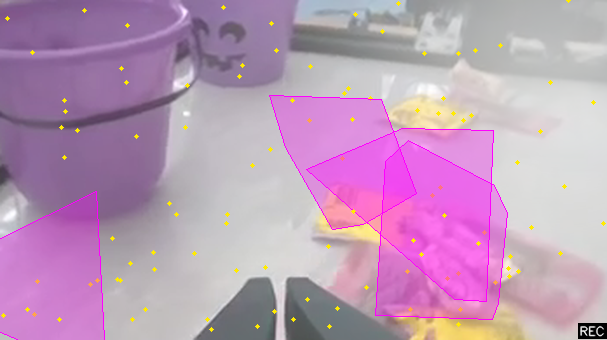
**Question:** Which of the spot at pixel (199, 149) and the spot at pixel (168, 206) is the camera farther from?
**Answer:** Looks like the spot at pixel (199, 149).

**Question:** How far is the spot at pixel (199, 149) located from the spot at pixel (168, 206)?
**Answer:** Best guess: 99mm.

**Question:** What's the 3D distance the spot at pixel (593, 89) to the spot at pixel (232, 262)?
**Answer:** Just about 499mm.

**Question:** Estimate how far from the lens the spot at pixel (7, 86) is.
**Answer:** The camera is 317mm from the spot at pixel (7, 86).

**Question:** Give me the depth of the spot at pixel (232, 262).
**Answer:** Maybe 367mm.

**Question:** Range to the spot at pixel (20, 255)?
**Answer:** 359mm from the camera.

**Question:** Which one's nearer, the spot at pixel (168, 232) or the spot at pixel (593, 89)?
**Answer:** It looks like the spot at pixel (168, 232) is nearer.

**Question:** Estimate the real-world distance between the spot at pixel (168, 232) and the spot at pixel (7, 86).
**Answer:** My estimate is 144mm.

